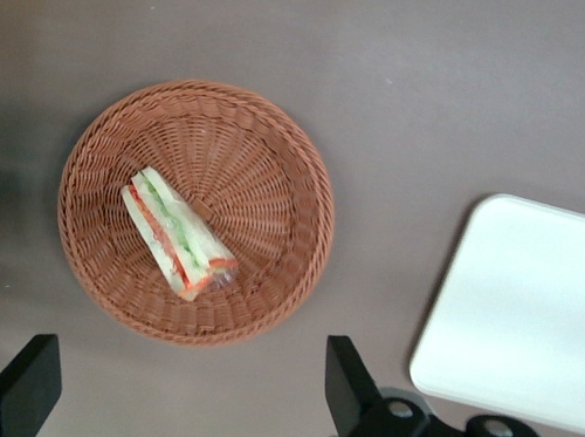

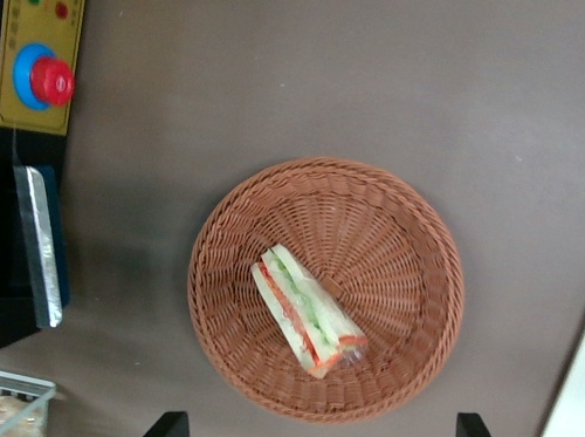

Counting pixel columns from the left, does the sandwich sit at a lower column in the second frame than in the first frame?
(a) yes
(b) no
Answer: b
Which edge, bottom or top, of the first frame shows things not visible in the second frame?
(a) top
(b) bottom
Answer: b
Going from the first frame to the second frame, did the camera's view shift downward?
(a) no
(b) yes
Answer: a
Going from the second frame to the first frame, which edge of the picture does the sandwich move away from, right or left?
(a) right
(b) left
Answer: a
